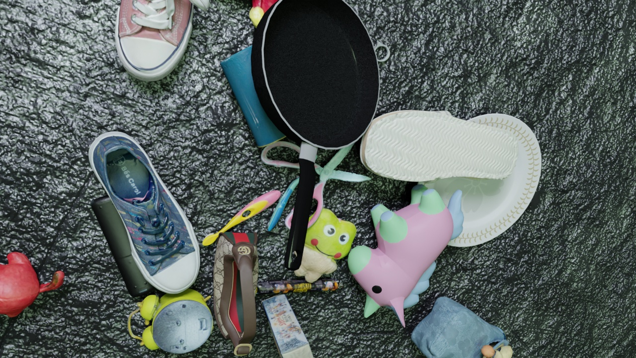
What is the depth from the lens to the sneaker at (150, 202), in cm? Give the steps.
Edge pixels: (111, 132), (183, 291)
True size across the line of sight ≈ 22.6 cm
Size in pixels = √((183 - 111)² + (291 - 132)²) = 175 px
Focal length ≈ 460 px
Depth = focal length × true size / size in pixels = 460 × 22.6 / 175 = 59.4 cm
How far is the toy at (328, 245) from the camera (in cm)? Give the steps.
Edge pixels: (344, 220), (307, 281)
True size across the line of sight ≈ 11.1 cm
Size in pixels = √((344 - 307)² + (281 - 220)²) = 71 px
Depth = focal length × true size / size in pixels = 460 × 11.1 / 71 = 71.9 cm
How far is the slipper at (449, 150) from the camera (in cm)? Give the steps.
Edge pixels: (360, 146), (518, 145)
True size across the line of sight ≈ 23.9 cm
Size in pixels = √((518 - 360)² + (146 - 145)²) = 158 px
Depth = focal length × true size / size in pixels = 460 × 23.9 / 158 = 69.6 cm
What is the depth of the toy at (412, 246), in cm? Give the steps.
Edge pixels: (438, 193), (364, 317)
True size across the line of sight ≈ 22.6 cm
Size in pixels = √((438 - 364)² + (317 - 193)²) = 144 px
Depth = focal length × true size / size in pixels = 460 × 22.6 / 144 = 72.2 cm
